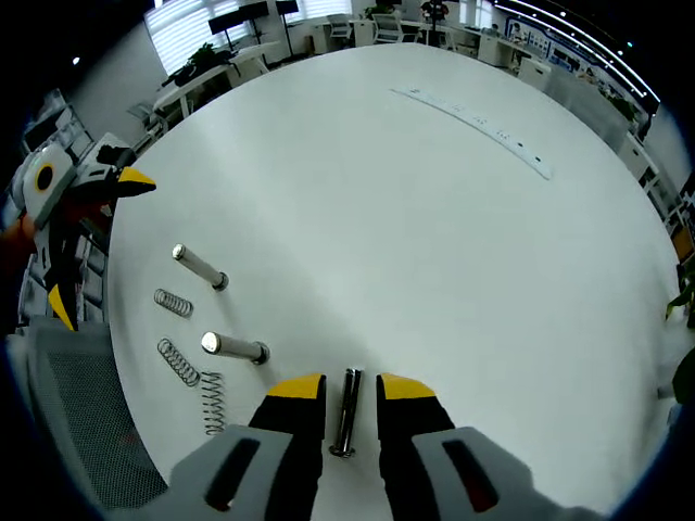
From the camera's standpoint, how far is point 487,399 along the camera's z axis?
4.76 inches

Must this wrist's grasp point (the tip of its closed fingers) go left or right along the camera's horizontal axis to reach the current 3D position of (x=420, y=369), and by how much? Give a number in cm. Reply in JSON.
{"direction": "right", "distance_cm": 4.2}

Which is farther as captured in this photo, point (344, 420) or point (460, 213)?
point (460, 213)

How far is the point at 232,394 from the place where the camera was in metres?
0.138

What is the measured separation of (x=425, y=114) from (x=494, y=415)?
14.28 inches

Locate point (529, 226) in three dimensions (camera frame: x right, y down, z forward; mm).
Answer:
(176, -42, 175)

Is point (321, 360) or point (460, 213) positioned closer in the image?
point (321, 360)

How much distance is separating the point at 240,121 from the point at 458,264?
421 millimetres

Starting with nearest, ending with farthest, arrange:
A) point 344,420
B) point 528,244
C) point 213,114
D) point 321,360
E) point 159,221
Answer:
point 344,420
point 321,360
point 528,244
point 159,221
point 213,114

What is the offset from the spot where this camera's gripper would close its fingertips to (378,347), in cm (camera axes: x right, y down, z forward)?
(1.4, -0.9, 2.1)

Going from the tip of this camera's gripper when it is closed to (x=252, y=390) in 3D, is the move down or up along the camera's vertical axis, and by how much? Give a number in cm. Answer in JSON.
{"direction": "down", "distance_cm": 2.7}

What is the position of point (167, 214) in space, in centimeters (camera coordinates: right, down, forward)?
(-25.3, -7.5, 23.3)

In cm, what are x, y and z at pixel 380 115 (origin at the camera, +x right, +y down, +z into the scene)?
(4.0, -21.6, 26.8)

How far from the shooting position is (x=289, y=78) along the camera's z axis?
1.325 ft

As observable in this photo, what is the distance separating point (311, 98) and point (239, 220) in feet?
0.929

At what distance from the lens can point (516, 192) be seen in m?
0.193

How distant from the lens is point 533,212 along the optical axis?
181mm

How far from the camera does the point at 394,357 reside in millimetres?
143

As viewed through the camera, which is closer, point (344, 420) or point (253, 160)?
point (344, 420)

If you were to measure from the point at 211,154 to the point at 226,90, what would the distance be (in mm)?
3030

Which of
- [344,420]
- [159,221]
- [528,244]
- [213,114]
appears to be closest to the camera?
[344,420]

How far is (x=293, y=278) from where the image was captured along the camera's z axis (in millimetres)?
174

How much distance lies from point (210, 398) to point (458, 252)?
0.235 metres

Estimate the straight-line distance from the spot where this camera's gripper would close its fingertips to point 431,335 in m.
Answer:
0.057

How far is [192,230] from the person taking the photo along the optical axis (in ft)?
0.693

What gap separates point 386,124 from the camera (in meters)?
0.256
